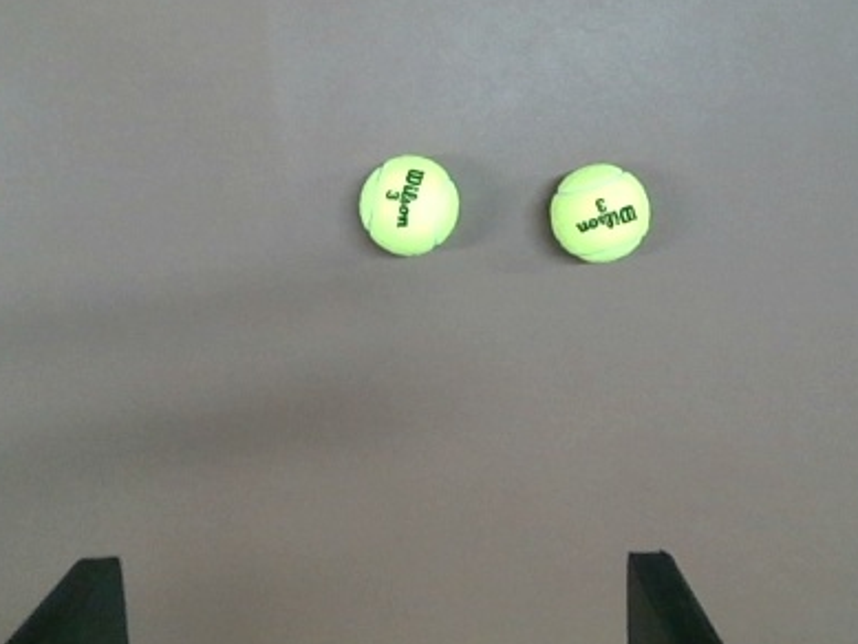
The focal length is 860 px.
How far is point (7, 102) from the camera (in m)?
0.612
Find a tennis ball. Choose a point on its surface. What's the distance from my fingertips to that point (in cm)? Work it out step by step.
Where the fingertips would meet: pixel (376, 570), depth ~ 16.4 cm
Tennis ball: pixel (411, 195), depth ~ 56.7 cm
Ahead = object depth - fingertip depth = 56.7 - 16.4 = 40.3 cm
Right of the fingertips ~ -0.4 cm
Down from the fingertips ~ -10.2 cm
Straight-line distance = sqrt(ahead**2 + right**2 + down**2) = sqrt(40.3**2 + (-0.4)**2 + (-10.2)**2) = 41.6 cm
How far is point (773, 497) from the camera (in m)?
0.666
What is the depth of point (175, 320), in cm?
63.6
